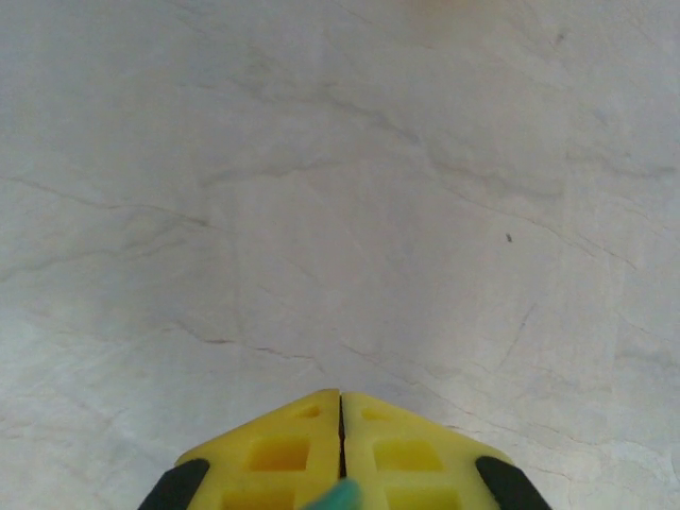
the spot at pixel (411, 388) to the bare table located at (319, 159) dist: 13.0 centimeters
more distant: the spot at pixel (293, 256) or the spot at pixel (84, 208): the spot at pixel (293, 256)
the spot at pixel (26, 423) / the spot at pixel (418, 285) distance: 18.5 centimeters
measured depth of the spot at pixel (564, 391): 26.3 centimeters
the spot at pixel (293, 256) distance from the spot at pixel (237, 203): 3.5 centimeters
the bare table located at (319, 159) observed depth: 19.6 centimeters
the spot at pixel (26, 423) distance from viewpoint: 16.9 centimeters
